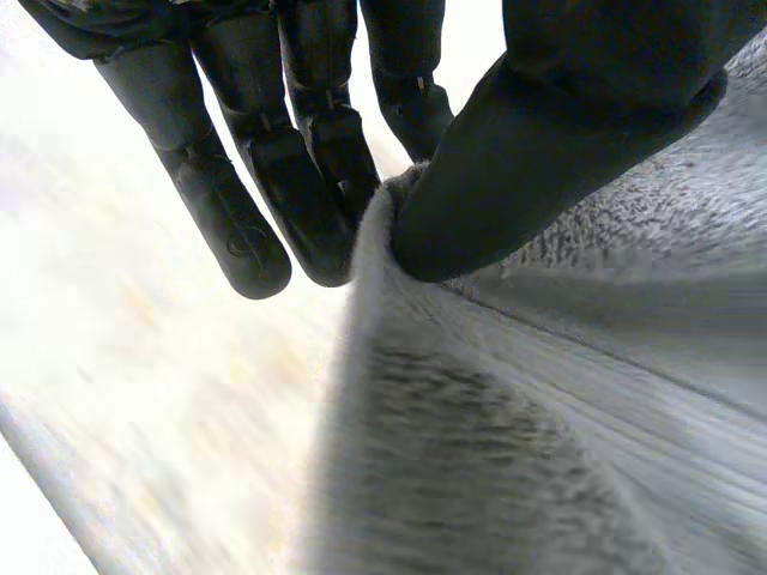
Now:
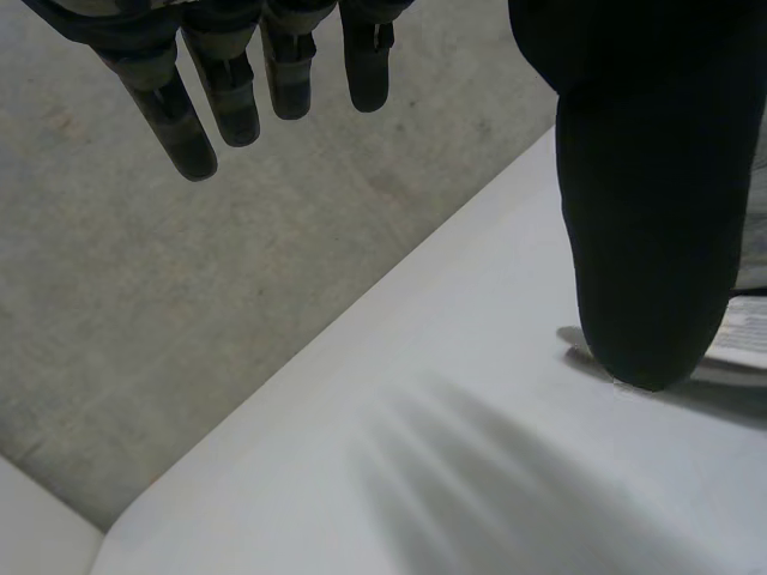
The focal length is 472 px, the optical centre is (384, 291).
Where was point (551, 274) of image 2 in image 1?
out of view
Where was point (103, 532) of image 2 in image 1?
out of view
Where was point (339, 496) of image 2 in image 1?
out of view
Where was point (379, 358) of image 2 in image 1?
out of view
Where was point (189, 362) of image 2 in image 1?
out of view
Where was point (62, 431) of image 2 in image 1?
out of view
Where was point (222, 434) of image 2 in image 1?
out of view
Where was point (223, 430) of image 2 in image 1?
out of view
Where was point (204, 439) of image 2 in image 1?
out of view
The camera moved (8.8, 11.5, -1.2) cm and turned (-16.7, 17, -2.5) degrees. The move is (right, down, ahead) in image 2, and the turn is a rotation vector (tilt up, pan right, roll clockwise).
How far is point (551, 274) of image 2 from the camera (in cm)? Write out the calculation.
In image 1: out of view, so can't triangulate
Depth ~ 39.0 cm
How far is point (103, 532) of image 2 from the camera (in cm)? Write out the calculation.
In image 1: out of view, so can't triangulate
Depth ~ 60.6 cm
